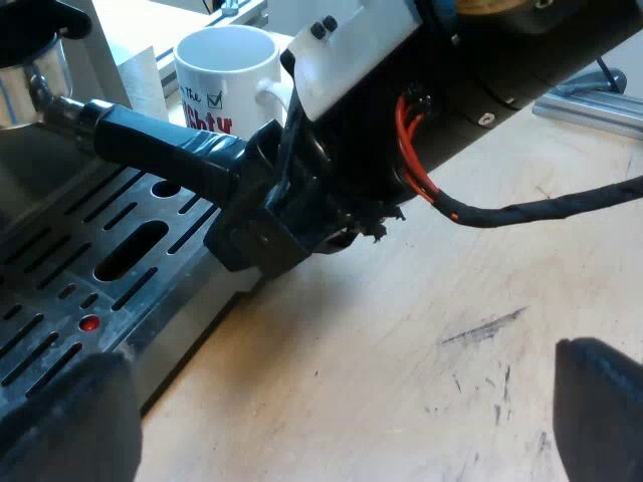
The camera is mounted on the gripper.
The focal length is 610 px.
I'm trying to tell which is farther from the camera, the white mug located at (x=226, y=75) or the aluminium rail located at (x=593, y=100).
the aluminium rail
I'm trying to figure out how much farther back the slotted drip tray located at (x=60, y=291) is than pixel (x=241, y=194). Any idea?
85 millimetres
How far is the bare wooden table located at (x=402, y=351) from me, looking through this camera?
384 millimetres
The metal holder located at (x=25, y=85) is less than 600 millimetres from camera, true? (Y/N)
Y
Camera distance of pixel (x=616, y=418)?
97 millimetres
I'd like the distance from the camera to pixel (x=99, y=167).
422 millimetres
